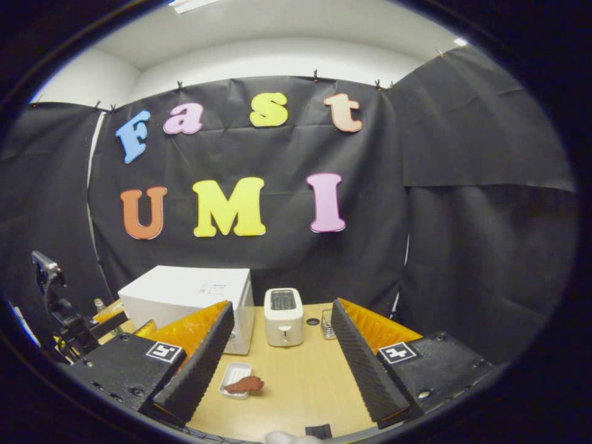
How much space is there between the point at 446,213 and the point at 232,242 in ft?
3.274

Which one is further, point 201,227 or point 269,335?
point 201,227

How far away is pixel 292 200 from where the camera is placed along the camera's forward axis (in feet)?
3.022

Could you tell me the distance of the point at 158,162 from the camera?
0.808 metres

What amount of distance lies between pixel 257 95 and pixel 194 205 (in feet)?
2.443

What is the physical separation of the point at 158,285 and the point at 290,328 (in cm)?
46.0

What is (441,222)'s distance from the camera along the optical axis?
0.703 m

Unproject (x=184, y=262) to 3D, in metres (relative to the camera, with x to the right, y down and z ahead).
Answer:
(-0.566, 0.232, 0.876)

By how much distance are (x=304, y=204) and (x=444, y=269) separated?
746mm

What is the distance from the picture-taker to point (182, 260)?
87.5 centimetres

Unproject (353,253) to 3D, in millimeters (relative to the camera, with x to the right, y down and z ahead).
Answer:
(290, 175, 965)

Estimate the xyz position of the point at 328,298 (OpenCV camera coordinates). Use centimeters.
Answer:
(18.4, 45.8, 98.2)

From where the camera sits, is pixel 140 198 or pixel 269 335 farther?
pixel 140 198

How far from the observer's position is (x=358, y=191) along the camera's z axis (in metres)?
0.939

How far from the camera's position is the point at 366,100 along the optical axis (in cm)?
88.7

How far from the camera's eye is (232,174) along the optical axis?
89.8cm

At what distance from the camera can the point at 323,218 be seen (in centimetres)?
93.1

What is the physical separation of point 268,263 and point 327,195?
0.463m

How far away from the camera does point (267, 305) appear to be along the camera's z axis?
61.1cm

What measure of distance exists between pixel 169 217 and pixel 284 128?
2.514 ft
